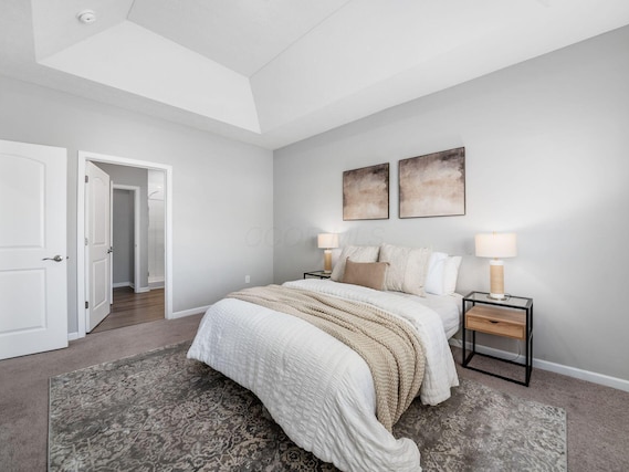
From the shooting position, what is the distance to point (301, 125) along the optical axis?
3838 mm

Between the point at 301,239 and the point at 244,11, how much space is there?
2.92 metres

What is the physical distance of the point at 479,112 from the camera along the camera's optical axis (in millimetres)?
2732

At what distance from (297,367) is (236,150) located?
3835 mm

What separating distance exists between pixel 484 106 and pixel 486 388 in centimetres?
249

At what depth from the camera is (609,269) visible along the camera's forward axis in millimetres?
2129

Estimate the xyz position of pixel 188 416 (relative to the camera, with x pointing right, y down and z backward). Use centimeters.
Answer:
(-79, 113, -175)

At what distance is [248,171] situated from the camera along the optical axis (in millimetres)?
4663

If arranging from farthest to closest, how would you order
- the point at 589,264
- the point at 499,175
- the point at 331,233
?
the point at 331,233
the point at 499,175
the point at 589,264

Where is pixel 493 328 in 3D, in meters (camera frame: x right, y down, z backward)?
(1.42, 0.74, -2.21)

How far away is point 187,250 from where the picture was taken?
3965 mm

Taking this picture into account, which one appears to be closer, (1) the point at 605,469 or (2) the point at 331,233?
(1) the point at 605,469

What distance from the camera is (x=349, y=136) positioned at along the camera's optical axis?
3.83 metres

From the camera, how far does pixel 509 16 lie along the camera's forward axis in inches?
78.3

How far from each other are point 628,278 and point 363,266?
1983 millimetres

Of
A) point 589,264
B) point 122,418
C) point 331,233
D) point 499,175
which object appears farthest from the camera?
point 331,233

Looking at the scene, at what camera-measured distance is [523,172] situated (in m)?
2.49

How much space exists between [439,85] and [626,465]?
3072 mm

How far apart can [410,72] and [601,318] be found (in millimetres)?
2572

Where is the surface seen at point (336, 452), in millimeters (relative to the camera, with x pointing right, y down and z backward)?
(100, 968, -1248)

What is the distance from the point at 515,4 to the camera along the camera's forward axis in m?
1.94

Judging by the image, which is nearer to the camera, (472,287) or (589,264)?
(589,264)

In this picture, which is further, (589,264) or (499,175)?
(499,175)
